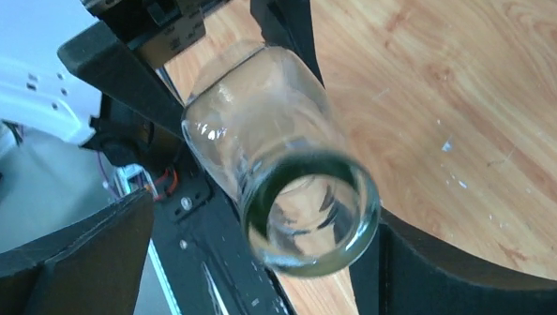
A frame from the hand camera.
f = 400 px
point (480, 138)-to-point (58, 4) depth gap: 230 millimetres
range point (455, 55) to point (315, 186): 417 millimetres
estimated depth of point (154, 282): 501 millimetres
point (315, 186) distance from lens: 83 millimetres
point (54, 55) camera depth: 697 millimetres
